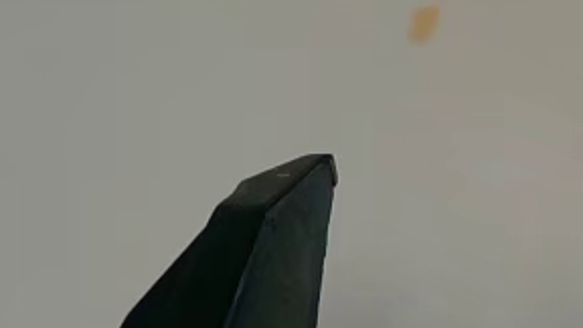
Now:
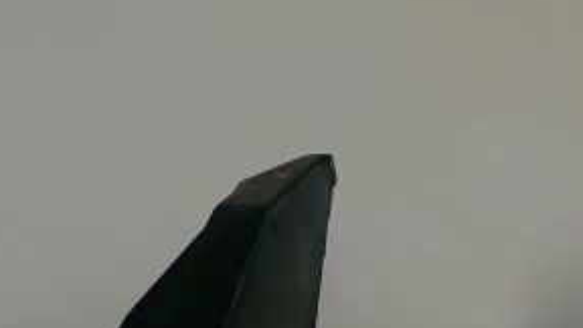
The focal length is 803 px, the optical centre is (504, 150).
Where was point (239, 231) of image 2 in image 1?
on the gripper
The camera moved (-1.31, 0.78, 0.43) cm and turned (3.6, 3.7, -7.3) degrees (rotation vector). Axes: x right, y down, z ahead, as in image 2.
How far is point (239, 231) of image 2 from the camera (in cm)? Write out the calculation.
In image 1: it moves with the camera, so can't triangulate
Estimated depth ~ 9.5 cm
